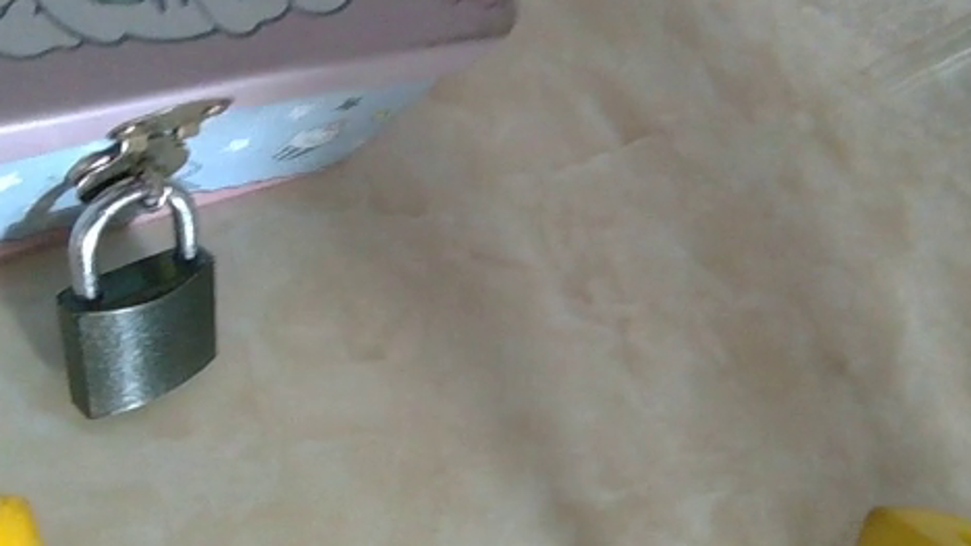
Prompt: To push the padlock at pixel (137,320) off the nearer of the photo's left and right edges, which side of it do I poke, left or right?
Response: Right.

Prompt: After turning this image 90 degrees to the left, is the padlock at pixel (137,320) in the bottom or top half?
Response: Bottom.

